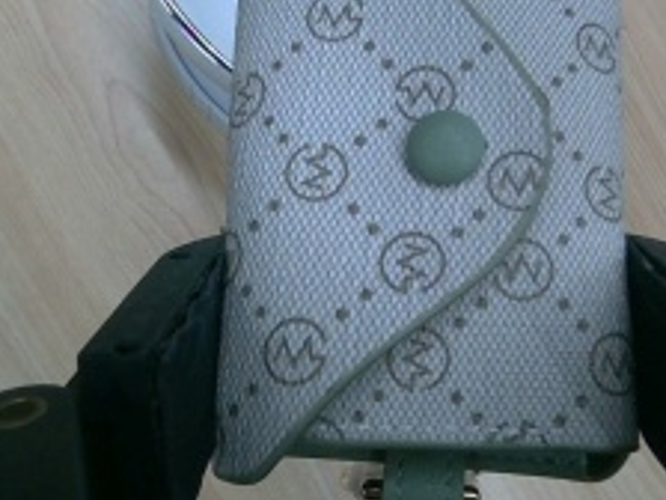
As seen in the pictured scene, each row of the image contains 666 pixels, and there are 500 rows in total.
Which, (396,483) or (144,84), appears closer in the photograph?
(396,483)

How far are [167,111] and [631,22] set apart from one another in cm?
21.6

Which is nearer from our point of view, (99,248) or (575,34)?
(575,34)

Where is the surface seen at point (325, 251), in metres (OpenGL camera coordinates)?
(-0.001, 0.000, -0.082)

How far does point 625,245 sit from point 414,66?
38 mm

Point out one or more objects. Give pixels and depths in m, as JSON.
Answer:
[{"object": "grey patterned key pouch", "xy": [426, 180], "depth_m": 0.083}]

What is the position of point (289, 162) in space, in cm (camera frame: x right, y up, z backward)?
(-0.6, 1.2, -8.5)

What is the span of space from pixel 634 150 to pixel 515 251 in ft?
0.79

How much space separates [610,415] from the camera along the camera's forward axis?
0.08 m

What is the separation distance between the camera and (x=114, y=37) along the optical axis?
25.3 centimetres

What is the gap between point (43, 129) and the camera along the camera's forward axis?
0.24 meters

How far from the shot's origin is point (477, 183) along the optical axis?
8.4 centimetres

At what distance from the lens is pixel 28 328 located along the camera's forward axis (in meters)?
0.24

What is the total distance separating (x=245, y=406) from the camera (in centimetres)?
8.2

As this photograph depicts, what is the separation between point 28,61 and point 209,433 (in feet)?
0.70

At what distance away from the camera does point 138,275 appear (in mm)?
245

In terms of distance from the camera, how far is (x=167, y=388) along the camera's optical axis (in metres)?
0.07
